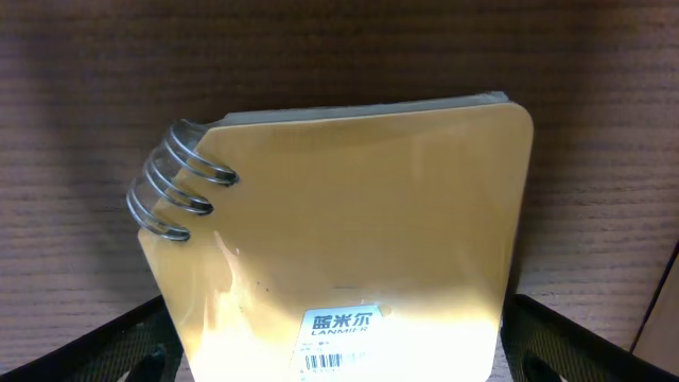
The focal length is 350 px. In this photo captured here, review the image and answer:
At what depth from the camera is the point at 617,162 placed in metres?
0.083

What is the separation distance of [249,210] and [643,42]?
89mm

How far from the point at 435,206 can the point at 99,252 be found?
0.085 meters

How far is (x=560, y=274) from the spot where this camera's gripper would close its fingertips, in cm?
6.4

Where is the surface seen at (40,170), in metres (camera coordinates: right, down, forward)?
(-0.070, -0.005, 0.079)

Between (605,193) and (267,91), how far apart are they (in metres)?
0.087

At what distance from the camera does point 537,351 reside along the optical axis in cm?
7.9

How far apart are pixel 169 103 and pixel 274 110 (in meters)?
0.023

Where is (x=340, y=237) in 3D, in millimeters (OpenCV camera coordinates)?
(0, 9, 71)

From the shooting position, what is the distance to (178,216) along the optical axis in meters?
0.069

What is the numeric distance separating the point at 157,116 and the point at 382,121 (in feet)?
0.162

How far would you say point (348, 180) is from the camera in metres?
0.066

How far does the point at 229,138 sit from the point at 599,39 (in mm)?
78

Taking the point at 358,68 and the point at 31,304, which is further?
the point at 31,304

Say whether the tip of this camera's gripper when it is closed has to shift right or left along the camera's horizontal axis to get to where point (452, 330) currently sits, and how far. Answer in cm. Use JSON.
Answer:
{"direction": "right", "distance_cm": 2.8}

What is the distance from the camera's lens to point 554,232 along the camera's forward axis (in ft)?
0.299

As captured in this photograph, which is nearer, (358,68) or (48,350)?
(358,68)

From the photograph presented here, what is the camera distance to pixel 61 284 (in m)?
0.092

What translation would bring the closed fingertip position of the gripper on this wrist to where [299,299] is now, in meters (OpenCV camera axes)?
(-0.008, -0.010, -0.018)

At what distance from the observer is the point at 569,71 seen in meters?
0.074

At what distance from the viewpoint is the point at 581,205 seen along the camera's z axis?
88 mm

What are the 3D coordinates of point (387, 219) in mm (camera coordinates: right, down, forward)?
(9, 6, 70)

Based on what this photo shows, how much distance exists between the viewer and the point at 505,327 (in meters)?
0.094

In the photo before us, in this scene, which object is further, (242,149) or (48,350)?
(48,350)
